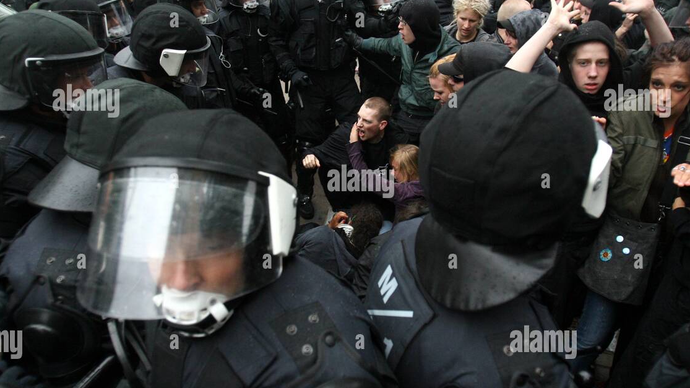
<question>Is the riot police officer seen at (487,269) located more distant from the camera compared to the black helmet seen at (38,63)?
Options: Yes | No</question>
<answer>No</answer>
<question>Next, the distance between the black helmet seen at (38,63) and the black trousers seen at (640,364).
Options: 169.3 cm | 321.0 cm | 608.7 cm | 89.3 cm</question>
<answer>169.3 cm</answer>
<question>What distance separates the police riot helmet seen at (188,221) from the camera?
Options: 78.4 cm | 127.4 cm</question>
<answer>78.4 cm</answer>
<question>Depth reading at the black trousers seen at (640,364)?
Options: 278.5 cm | 147.5 cm | 78.1 cm</question>
<answer>147.5 cm</answer>
<question>Tell me how far into the scene the spot at pixel (471,349) sits, measured from the camera.
Options: 139.1 cm | 80.0 cm | 242.2 cm</question>
<answer>80.0 cm</answer>
<question>which one closer to camera, the spot at pixel (657,181) or the spot at pixel (498,242)?
Options: the spot at pixel (498,242) | the spot at pixel (657,181)</question>
<answer>the spot at pixel (498,242)</answer>
